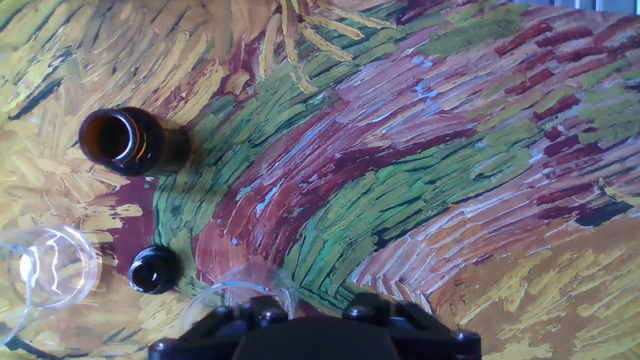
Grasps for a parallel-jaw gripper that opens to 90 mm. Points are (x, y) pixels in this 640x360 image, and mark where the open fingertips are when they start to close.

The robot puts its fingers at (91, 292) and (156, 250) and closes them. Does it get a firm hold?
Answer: No

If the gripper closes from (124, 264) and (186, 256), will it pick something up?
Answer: Yes

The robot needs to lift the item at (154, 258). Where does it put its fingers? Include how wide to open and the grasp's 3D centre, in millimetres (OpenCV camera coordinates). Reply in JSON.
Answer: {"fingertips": [[111, 275], [201, 268]], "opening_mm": 83, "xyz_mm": [-154, 89, 420]}

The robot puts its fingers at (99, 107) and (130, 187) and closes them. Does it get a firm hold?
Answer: Yes

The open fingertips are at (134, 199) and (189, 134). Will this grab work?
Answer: No

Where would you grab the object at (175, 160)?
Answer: [[121, 189], [141, 95]]

